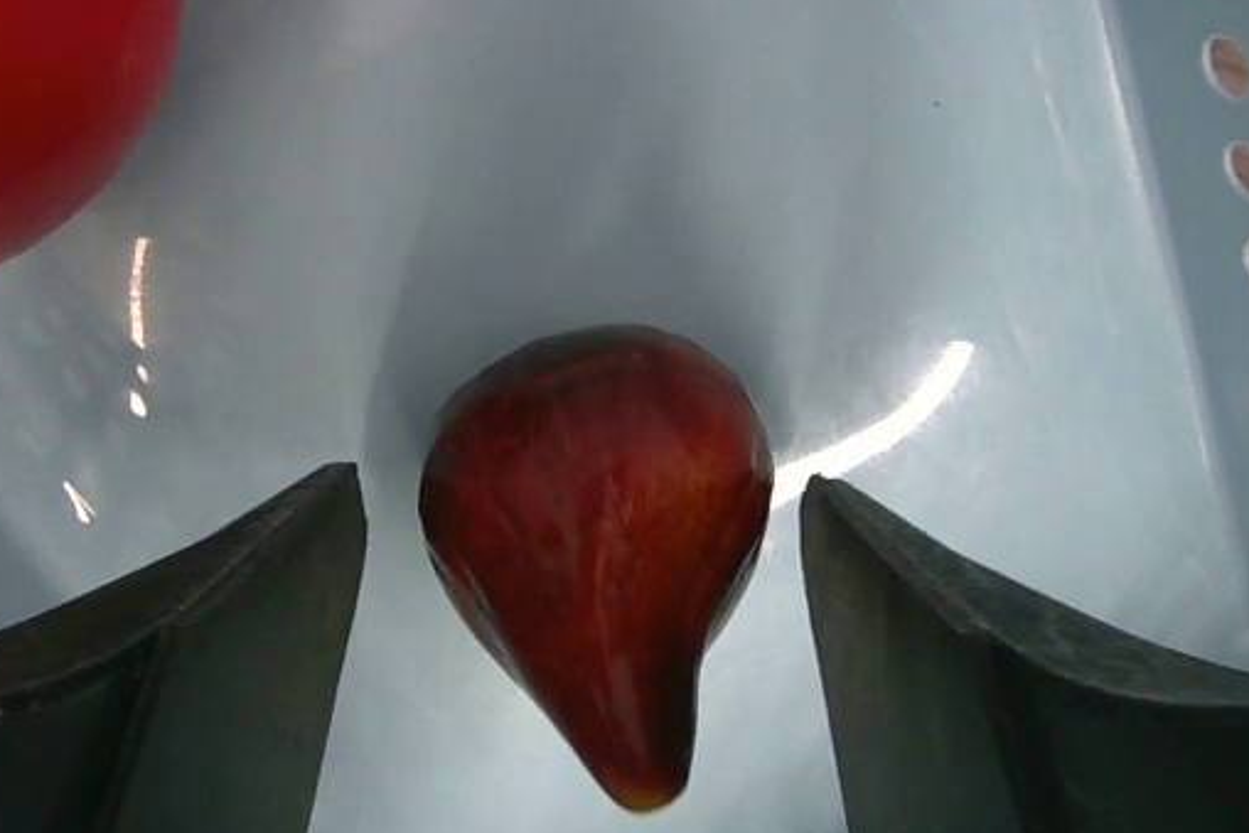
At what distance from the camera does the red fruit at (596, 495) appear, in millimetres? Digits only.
116
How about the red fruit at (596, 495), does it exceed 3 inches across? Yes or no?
No
